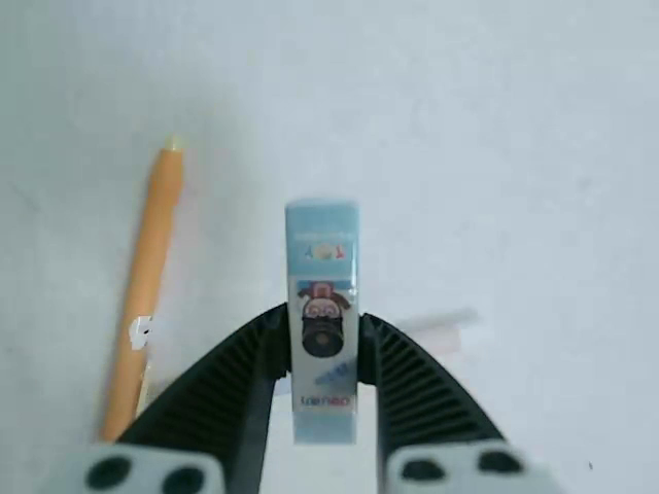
Q1. The rigid-looking eraser at <322, 263> — depth? Use cm. A rough figure will do. Say it as you would aloud.
A1. twelve centimetres

Q2. How far from the camera would you say the spot at <157, 286> is? Use cm. A rough figure will do. Say it as you would aloud.
A2. twenty centimetres

Q3. More than 33 centimetres between the camera and the spot at <51, 251>? Return a boolean.
A3. false

